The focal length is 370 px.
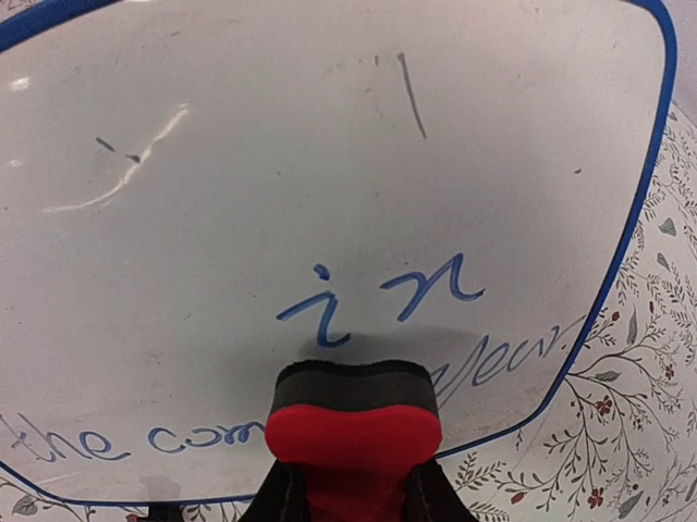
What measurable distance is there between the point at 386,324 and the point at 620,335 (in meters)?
0.240

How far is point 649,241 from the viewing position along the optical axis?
25.2cm

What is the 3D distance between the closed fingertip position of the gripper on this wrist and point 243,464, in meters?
0.070

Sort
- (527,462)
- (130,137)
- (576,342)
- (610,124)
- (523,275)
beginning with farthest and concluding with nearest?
(527,462) → (576,342) → (523,275) → (610,124) → (130,137)

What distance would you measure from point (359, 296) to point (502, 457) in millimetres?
186

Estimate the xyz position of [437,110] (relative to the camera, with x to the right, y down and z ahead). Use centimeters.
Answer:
(1.7, -2.9, 6.8)

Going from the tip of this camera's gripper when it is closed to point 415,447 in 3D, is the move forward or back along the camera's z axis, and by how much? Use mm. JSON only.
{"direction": "back", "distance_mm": 22}

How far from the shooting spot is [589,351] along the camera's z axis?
22.3 cm

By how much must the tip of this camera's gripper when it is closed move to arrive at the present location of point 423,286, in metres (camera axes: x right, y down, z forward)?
(0.017, -0.045, 0.001)

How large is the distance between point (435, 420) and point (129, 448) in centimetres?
11.8

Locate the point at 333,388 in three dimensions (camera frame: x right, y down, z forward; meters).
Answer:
(-0.003, 0.027, 0.075)

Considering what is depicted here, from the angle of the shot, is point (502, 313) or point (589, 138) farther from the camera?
point (502, 313)

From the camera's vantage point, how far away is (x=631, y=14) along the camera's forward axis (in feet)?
0.200

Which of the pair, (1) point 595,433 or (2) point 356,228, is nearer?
(2) point 356,228

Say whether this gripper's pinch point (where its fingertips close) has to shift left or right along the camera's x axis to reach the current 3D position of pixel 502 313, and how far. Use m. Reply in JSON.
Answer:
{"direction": "right", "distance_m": 0.046}

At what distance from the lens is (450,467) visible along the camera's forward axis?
196mm

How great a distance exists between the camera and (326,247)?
0.264 ft

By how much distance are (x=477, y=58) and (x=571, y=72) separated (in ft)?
0.088

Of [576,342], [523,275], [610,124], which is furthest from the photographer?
[576,342]

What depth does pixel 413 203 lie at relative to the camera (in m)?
0.079

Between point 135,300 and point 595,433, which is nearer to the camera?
point 135,300

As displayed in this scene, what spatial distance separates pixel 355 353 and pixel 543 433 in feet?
0.615

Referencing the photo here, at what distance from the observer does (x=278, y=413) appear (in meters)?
0.069

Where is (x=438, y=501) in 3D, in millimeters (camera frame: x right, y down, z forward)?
(18, 49, 63)

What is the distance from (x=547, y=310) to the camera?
116 millimetres

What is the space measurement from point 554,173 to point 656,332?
0.880ft

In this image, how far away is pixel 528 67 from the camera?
66 millimetres
